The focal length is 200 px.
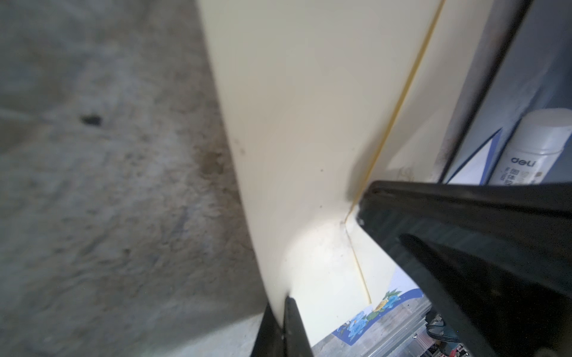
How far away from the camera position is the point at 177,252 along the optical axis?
2.30 inches

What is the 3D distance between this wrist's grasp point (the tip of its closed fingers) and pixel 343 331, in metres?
0.106

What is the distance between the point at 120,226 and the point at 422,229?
0.085m

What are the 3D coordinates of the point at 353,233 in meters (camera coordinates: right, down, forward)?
(0.038, 0.020, 0.098)

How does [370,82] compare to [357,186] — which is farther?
[357,186]

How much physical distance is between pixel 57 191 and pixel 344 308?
0.153 meters

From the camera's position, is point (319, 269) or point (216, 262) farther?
point (319, 269)

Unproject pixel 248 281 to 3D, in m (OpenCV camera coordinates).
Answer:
(-0.011, 0.034, 0.079)

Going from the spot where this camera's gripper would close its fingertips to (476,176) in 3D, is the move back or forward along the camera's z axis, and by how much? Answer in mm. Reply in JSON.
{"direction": "forward", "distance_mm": 50}

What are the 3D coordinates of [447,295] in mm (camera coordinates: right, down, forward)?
(59, 34, 69)

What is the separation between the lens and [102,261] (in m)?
0.050

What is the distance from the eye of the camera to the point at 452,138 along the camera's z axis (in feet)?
0.340

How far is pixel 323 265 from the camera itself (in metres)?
0.098

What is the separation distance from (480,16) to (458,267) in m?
0.085

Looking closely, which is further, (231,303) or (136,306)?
(231,303)

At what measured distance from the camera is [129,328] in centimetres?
6.3

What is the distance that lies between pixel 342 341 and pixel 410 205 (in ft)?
0.562

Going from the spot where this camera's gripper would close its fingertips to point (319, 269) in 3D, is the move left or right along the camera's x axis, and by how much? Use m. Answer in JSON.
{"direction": "right", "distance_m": 0.022}

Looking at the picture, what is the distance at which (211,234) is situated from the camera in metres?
0.061

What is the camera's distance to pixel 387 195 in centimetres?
6.9

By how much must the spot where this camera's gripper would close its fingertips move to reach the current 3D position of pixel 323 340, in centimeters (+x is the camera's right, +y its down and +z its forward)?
(3.8, 5.9, 6.2)

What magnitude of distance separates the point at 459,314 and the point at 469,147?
92 mm

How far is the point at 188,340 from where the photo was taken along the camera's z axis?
0.258 feet

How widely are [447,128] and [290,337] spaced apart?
11.1 cm

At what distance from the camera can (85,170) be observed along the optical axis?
0.040 m

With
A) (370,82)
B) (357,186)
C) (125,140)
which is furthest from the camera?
(357,186)

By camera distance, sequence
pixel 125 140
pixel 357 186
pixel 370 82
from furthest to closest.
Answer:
pixel 357 186 → pixel 370 82 → pixel 125 140
